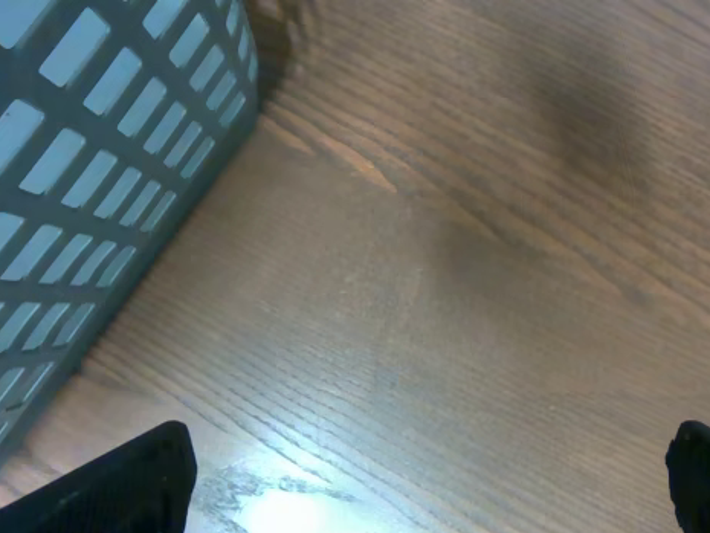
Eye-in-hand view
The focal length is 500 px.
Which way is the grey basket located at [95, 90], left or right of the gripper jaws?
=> left
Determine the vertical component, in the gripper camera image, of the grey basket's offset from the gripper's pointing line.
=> up: 5.4 cm
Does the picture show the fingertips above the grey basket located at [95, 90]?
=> no
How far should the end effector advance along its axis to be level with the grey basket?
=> approximately 11.7 cm
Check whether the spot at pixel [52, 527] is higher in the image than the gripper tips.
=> no
